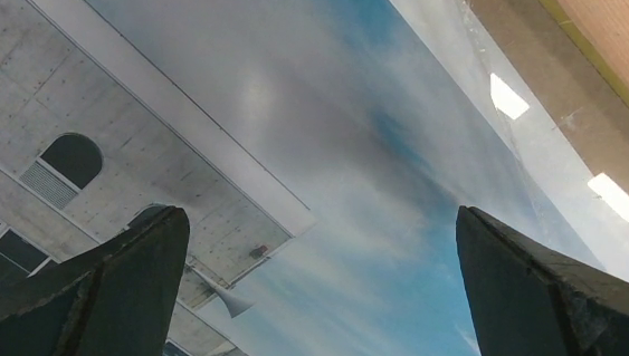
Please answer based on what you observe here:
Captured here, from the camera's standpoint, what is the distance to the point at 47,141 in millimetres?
151

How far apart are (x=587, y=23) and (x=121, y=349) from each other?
138mm

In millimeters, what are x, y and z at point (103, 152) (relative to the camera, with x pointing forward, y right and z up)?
(152, -67, 8)

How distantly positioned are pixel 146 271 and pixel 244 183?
0.157 ft

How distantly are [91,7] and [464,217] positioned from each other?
0.120m

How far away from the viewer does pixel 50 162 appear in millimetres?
155

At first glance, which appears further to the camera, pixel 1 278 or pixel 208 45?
pixel 1 278

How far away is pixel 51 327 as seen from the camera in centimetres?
7.6

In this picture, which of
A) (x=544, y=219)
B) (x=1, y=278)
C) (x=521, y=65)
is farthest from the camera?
(x=1, y=278)

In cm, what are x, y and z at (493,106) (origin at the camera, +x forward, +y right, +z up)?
(13.8, 5.2, 2.1)

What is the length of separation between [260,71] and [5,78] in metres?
0.076

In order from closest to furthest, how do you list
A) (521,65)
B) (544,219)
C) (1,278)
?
(521,65) < (544,219) < (1,278)

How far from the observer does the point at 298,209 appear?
0.524ft

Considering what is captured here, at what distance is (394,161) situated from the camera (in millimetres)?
149

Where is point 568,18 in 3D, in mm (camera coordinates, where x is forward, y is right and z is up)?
(124, 67, 42)

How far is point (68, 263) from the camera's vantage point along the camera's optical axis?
0.099 meters

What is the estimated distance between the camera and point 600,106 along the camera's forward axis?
0.447 ft

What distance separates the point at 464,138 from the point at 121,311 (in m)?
0.103

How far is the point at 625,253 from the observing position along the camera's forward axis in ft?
0.532

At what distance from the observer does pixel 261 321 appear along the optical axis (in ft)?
0.613

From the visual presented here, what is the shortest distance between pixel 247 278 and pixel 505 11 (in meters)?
0.121

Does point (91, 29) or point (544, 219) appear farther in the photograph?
point (544, 219)

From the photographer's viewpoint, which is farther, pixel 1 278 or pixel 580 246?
pixel 1 278
